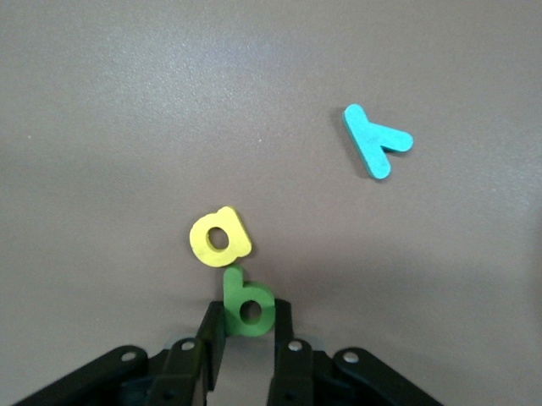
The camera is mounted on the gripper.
Question: The surface at (347, 76) — depth? Tell me briefly.
Answer: The depth of the surface at (347, 76) is 150 mm.

Question: depth from camera for the yellow letter at (218, 238)
Use a full sentence.
Answer: The distance from the camera to the yellow letter at (218, 238) is 155 mm.

Question: Tell me if the olive green letter at (247, 307) is nearer to the camera than 74 mm. Answer yes or no.
Answer: No

Question: Need depth of the teal y-shape at (374, 139) from the camera. Use a full sentence.
Answer: The picture puts the teal y-shape at (374, 139) at a depth of 144 mm.

Question: How far does the camera sit from the surface at (99, 165)? Use a full sentence.
Answer: The range from the camera to the surface at (99, 165) is 155 mm.

